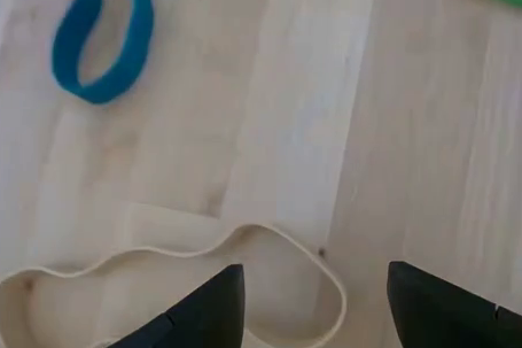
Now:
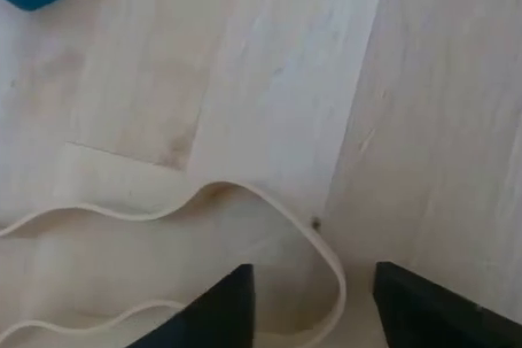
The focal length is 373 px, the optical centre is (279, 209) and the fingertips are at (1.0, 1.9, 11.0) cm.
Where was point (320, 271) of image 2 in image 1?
[327, 288]
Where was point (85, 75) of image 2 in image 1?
[141, 149]
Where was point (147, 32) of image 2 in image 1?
[186, 116]
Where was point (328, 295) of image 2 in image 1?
[334, 308]
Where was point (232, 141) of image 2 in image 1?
[254, 194]
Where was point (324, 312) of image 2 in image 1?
[332, 322]
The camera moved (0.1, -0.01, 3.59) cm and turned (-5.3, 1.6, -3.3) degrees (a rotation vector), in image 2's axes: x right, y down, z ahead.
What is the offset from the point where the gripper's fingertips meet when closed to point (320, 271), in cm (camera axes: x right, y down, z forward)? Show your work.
In image 1: (327, 288)
Lens distortion: small
With the camera's turn undone = (327, 288) rotated by (5.3, -1.6, 3.3) degrees = (312, 255)
Shift in y = 255 − 271 = -16 px
Pixels from centre = 255 − 209 = 46 px
Depth = (focal length × move down − pixels from centre × move ahead) / shift = (373 × (-0.01) − 46 × 3.59) / (-16) = (-3.73 − 165.14) / (-16) = -168.87 / (-16) = 10.6 cm
Right of the camera = (x − centre x) × depth / focal length = (320 − 279) × 10.6 / 373 = 1.2 cm
Down from the camera = (y − centre y) × depth / focal length = (271 − 209) × 10.6 / 373 = 1.8 cm
Offset = (right, down, depth) − fingertips = (1.2, 1.8, 10.6) − (1.0, 1.9, 11.0) = (0.2, -0.1, -0.4) cm
If I closed now, would that point be between the fingertips? yes
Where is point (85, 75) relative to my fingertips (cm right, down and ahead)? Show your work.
In image 1: (141, 149)
Lens distortion: small
With the camera's turn undone = (141, 149) rotated by (5.3, -1.6, 3.3) degrees = (131, 104)
Shift in x = 131 − 85 = 46 px
Pixels from centre = 131 − 279 = -148 px
Depth = (focal length × move right − pixels from centre × move ahead) / shift = (373 × 0.1 − (-148) × 3.59) / 46 = (37.3 − (-531.32)) / 46 = 568.62 / 46 = 12.4 cm
Right of the camera = (x − centre x) × depth / focal length = (85 − 279) × 12.4 / 373 = -6.4 cm
Down from the camera = (y − centre y) × depth / focal length = (75 − 209) × 12.4 / 373 = -4.5 cm
Offset = (right, down, depth) − fingertips = (-6.4, -4.5, 12.4) − (1.0, 1.9, 11.0) = (-7.4, -6.4, 1.4) cm
If I closed now, would that point be between the fingertips? no
